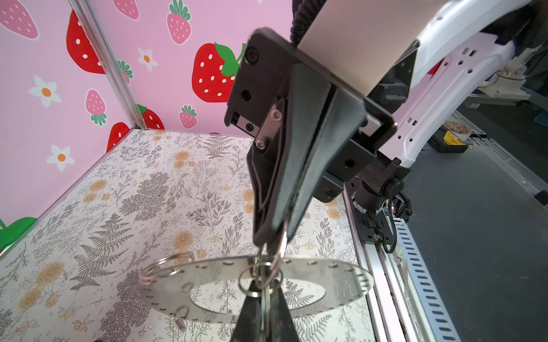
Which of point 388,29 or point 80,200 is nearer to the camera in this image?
point 388,29

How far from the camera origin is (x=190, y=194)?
496 millimetres

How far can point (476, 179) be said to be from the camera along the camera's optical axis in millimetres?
550

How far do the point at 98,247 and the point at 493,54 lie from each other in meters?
0.736

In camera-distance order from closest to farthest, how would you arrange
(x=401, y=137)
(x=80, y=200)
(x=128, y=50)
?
(x=401, y=137)
(x=80, y=200)
(x=128, y=50)

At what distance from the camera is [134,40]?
564 mm

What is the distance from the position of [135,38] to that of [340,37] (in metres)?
0.700

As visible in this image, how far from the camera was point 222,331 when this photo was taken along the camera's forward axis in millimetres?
309

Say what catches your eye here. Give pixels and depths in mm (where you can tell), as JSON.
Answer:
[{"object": "keyring", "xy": [177, 256]}, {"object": "yellow label", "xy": [451, 138], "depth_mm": 643}]

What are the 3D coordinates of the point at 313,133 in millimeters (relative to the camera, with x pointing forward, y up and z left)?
(85, 19, -21)

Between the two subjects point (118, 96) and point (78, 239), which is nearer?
point (78, 239)

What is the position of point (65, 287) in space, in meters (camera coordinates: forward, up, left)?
(0.346, -0.182, 0.365)

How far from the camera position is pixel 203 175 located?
0.545 metres

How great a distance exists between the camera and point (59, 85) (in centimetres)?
48.6

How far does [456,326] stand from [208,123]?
2.625 feet

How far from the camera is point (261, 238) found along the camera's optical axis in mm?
68

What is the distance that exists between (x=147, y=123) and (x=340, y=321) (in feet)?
2.793

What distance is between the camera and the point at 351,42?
0.332 ft
